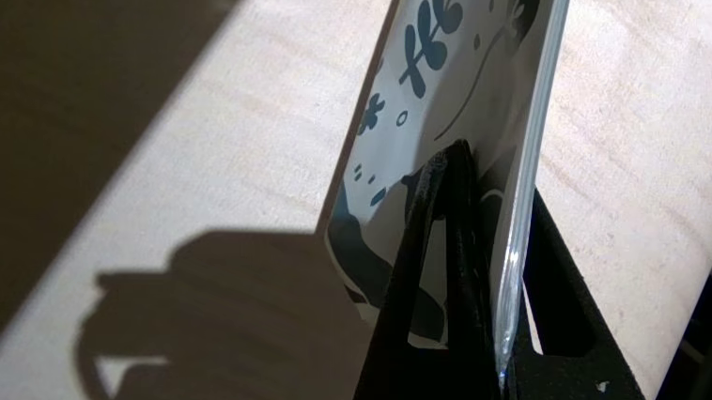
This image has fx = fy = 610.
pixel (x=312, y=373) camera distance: 8in.
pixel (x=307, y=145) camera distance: 8in.
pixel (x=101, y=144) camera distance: 8in.
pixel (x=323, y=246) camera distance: 8in.
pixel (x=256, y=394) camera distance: 8in.
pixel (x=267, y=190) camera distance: 8in.
